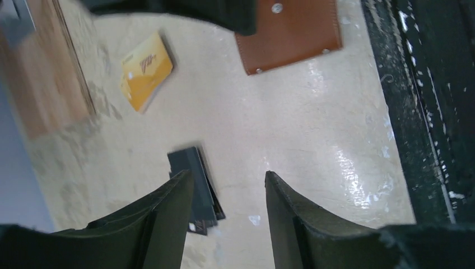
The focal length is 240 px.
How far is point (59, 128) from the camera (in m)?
0.445
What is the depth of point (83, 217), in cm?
49.4
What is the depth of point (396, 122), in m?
0.235
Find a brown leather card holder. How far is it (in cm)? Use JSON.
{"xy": [297, 35], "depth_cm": 23.9}
